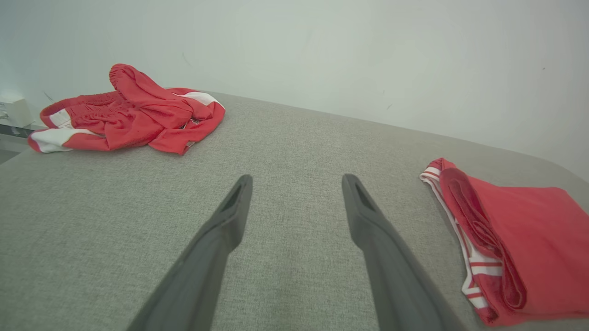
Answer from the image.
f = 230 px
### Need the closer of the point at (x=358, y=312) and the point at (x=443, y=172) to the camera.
The point at (x=358, y=312).

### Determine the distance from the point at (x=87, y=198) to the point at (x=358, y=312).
Approx. 25.9cm.

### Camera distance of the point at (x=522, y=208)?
Approx. 24.0cm.

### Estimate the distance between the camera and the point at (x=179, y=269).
Approx. 6.3cm.

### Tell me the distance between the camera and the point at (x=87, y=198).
Approx. 20.1cm.

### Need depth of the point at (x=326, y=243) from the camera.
Approx. 20.3cm.

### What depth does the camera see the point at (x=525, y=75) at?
Approx. 56.8cm.

